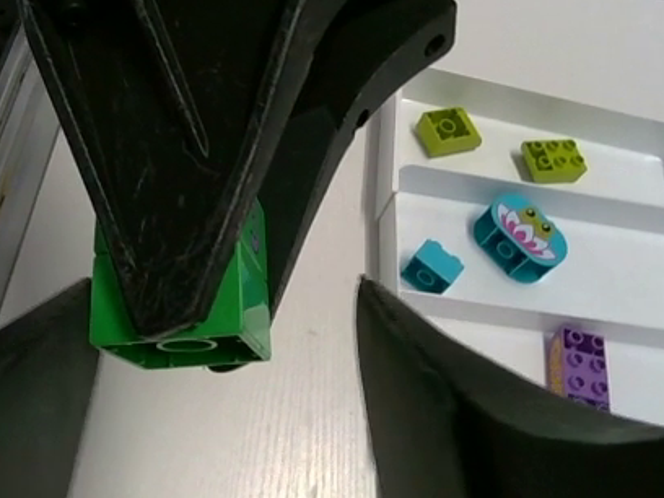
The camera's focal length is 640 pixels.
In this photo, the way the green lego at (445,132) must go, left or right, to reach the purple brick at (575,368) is right.
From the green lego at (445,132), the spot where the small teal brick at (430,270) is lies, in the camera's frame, 3.4 centimetres left, 10.6 centimetres down and 8.2 centimetres back.
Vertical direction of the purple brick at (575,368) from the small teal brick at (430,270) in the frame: down
